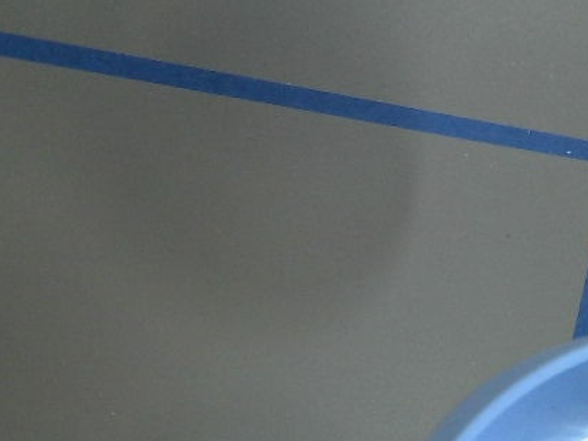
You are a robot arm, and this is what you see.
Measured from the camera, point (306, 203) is 31.2 cm away.
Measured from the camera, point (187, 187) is 30.6 cm away.
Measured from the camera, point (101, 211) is 30.3 cm away.
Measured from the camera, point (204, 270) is 31.0 cm away.
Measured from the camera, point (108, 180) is 30.2 cm away.
